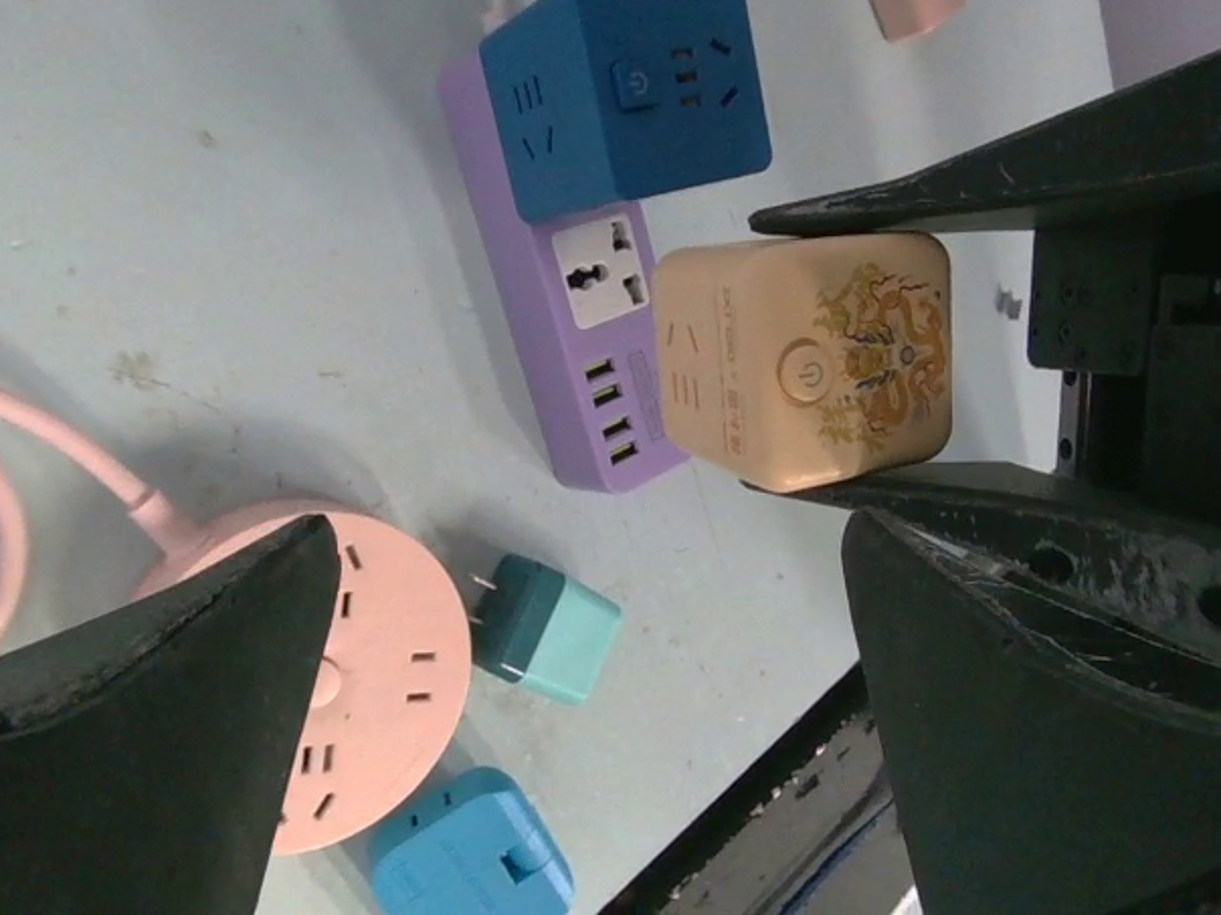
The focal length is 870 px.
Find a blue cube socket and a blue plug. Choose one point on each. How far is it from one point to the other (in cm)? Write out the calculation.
Blue cube socket: at (623, 61), depth ≈ 22.9 cm
Blue plug: at (467, 855), depth ≈ 28.8 cm
Difference in the image plane ≈ 24.4 cm
Depth difference = 28.8 − 22.9 = 5.9 cm
Distance = √(difference in the image plane² + depth difference²) = √(24.4² + 5.9²) = 25.1 cm
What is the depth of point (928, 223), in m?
0.207
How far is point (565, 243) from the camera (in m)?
0.292
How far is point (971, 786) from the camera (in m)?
0.097
